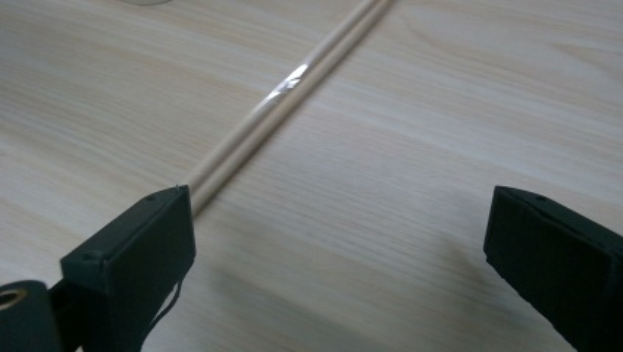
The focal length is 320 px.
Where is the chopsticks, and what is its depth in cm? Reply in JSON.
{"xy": [284, 101], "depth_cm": 13.4}
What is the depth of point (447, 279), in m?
0.10
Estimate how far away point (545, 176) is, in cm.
11.5
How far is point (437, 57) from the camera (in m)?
0.14
